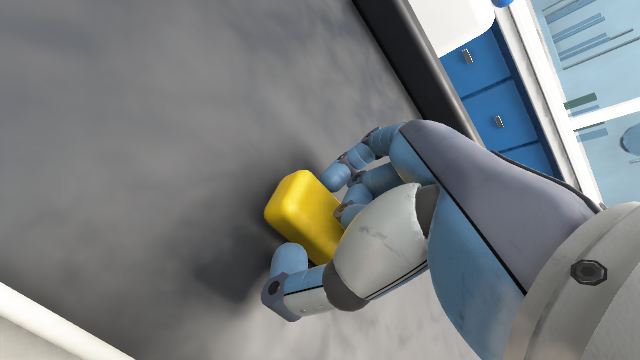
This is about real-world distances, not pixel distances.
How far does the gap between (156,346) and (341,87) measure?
0.193 metres

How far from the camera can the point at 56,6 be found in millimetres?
101

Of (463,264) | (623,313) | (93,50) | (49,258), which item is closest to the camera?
(623,313)

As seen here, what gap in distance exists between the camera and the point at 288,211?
0.125m

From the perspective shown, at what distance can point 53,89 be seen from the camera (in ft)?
0.308

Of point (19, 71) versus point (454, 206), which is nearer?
point (454, 206)

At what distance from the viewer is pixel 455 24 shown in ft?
3.805

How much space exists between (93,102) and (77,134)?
0.044 feet

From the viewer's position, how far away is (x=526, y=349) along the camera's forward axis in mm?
46

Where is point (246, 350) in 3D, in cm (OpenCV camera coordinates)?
(-3.0, 6.9, 11.6)

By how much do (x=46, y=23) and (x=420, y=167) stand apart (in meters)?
0.134

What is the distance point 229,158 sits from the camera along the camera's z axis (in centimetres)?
13.4

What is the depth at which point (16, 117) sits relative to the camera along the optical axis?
8.6 cm

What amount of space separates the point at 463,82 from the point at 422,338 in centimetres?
208.2

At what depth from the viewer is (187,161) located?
0.119 metres

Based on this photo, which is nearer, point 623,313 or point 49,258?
point 623,313

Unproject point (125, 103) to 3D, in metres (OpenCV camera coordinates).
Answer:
(-0.074, -0.029, 0.108)

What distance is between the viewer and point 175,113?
12.1 centimetres

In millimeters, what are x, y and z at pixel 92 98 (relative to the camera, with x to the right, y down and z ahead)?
(-80, -29, 101)

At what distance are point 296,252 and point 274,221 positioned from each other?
1.8 centimetres

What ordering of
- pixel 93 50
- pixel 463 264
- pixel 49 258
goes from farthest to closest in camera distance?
pixel 93 50 → pixel 49 258 → pixel 463 264

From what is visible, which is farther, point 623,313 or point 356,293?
point 356,293

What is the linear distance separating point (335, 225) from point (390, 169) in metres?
0.038
